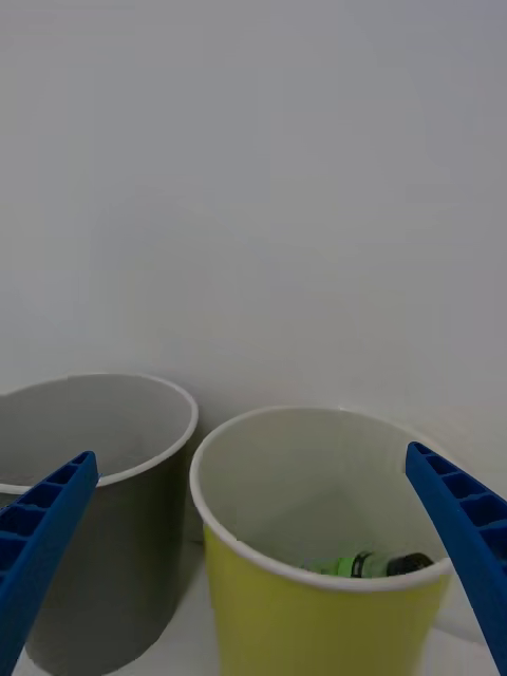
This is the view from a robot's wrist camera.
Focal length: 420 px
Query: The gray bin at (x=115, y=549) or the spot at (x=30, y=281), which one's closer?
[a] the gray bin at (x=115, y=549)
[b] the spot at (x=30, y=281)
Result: a
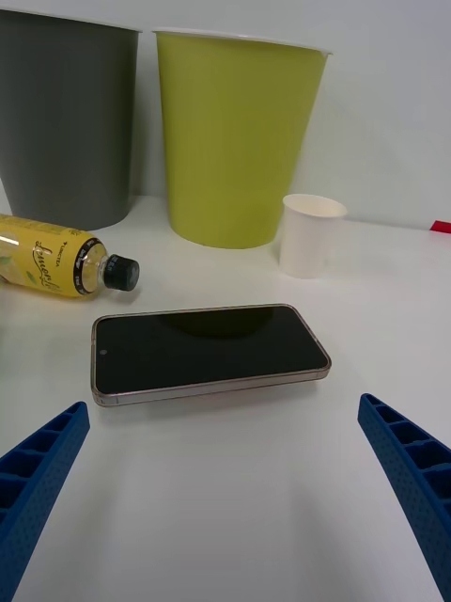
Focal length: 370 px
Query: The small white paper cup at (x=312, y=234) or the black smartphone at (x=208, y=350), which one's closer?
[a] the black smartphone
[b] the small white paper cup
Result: a
